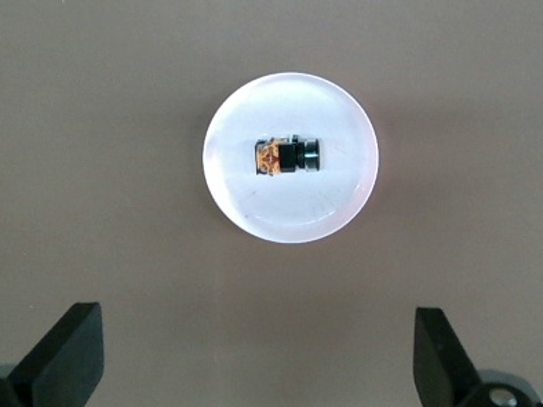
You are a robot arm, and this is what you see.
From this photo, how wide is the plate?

Roughly 18.7 cm.

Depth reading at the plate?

Roughly 58.9 cm.

